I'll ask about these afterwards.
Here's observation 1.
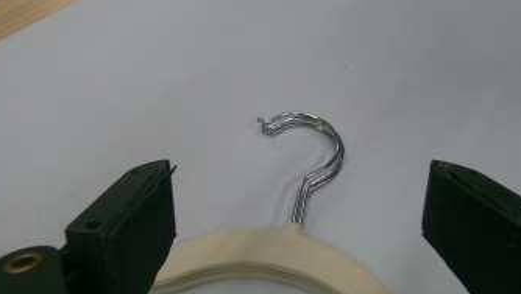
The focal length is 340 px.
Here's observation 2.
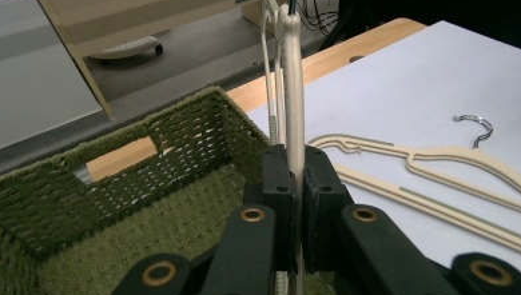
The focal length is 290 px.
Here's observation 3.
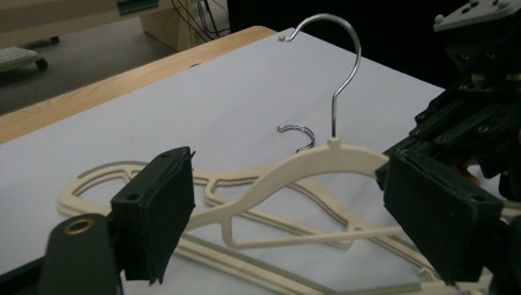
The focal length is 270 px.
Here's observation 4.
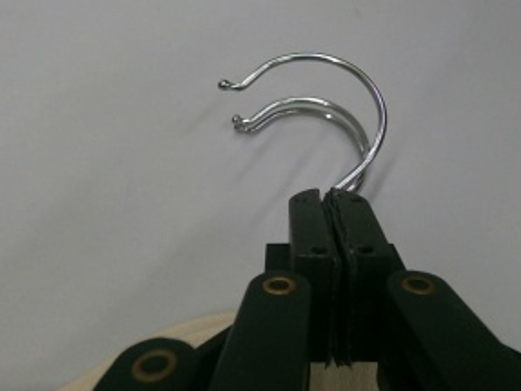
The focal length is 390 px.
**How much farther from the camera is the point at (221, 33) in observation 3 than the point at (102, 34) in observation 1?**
151.2 cm.

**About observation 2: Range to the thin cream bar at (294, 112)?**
9.0 cm.

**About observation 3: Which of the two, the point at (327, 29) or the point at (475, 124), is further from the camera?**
The point at (327, 29).

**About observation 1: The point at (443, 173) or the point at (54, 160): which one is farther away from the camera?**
The point at (54, 160).

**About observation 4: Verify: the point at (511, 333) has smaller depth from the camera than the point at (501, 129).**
Yes.

